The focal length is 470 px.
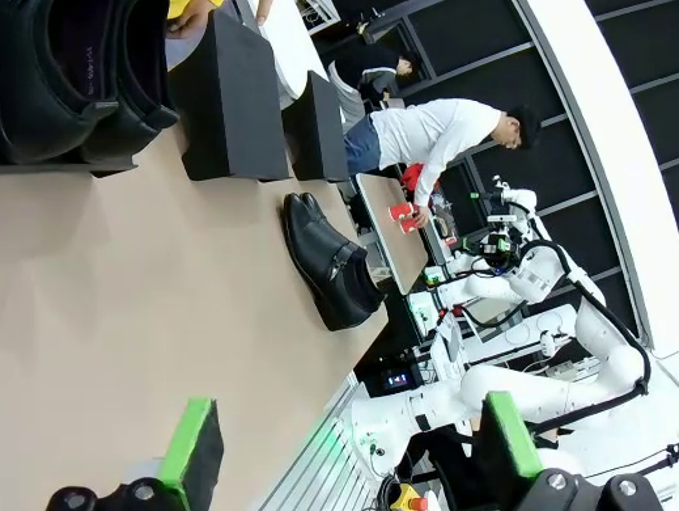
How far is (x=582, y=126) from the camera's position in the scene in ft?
12.739

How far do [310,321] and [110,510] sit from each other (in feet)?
2.373

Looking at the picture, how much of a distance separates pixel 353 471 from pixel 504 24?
4.407 m

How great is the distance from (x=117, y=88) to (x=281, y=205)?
60.5 centimetres

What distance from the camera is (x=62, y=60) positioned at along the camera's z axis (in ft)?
0.958

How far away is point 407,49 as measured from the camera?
4.465m

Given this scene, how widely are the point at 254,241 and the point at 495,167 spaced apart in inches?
160.89

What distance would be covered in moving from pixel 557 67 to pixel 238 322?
4.325 m

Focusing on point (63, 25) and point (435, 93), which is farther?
point (435, 93)

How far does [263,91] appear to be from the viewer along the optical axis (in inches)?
28.66

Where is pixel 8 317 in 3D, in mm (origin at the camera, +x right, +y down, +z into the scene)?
(-252, 44, 298)

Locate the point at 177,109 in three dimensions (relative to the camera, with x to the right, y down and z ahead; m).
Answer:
(-0.228, -0.206, 0.623)

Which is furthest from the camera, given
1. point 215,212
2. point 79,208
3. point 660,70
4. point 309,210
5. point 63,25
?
point 660,70

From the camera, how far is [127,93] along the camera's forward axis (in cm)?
30.1

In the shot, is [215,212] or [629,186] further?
[629,186]

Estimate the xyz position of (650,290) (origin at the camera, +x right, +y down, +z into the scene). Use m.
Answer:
(2.916, 0.300, 3.785)

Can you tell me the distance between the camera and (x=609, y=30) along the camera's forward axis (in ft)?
11.914

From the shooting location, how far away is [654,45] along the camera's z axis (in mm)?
3505

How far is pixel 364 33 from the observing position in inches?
175.77

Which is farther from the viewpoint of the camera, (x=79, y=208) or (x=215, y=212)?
(x=215, y=212)

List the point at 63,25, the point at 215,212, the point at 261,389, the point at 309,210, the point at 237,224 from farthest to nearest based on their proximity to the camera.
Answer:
the point at 309,210
the point at 237,224
the point at 215,212
the point at 261,389
the point at 63,25

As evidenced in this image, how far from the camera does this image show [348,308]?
0.843 metres

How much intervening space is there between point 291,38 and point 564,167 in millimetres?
3551
